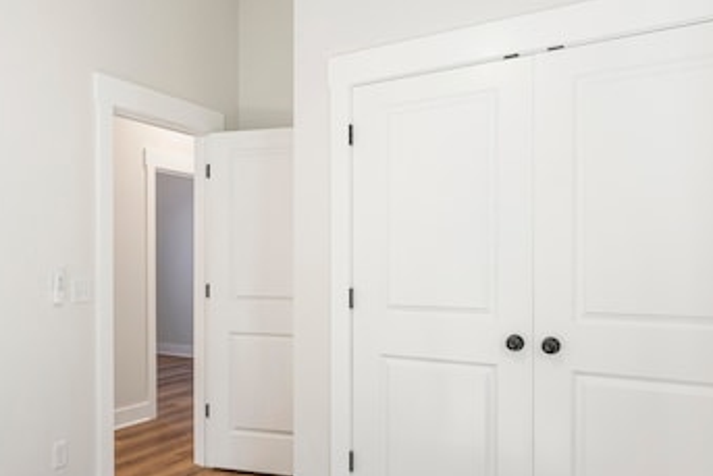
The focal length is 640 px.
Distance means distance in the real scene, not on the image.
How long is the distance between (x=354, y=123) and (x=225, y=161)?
109 cm

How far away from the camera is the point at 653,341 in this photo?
234 cm

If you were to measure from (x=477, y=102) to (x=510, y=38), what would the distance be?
0.25 meters

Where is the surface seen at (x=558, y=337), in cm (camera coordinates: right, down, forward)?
(71, 37, 248)

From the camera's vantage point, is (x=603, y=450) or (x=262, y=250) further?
(x=262, y=250)

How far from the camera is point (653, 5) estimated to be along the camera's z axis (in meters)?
2.38

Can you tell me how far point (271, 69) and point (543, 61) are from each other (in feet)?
6.29

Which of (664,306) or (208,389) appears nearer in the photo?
(664,306)

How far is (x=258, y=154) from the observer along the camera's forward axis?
3.62 meters

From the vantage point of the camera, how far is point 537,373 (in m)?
2.51

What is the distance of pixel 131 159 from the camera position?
481cm

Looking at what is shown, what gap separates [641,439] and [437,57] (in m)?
1.59

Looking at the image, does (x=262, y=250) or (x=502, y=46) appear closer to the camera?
(x=502, y=46)

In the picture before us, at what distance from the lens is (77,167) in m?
2.81

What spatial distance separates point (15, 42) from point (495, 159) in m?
2.03

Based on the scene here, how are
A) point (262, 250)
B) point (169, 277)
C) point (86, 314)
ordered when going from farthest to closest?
1. point (169, 277)
2. point (262, 250)
3. point (86, 314)

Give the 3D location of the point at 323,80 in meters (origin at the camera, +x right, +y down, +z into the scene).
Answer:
(-0.17, -0.71, 2.94)

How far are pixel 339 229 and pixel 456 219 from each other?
1.66ft

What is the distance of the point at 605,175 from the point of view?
95.6 inches

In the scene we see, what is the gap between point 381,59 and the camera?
2801 millimetres

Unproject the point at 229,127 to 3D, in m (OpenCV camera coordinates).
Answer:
(-0.81, -0.69, 3.97)

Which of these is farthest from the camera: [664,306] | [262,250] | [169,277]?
[169,277]

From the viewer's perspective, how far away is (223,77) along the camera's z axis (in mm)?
3905
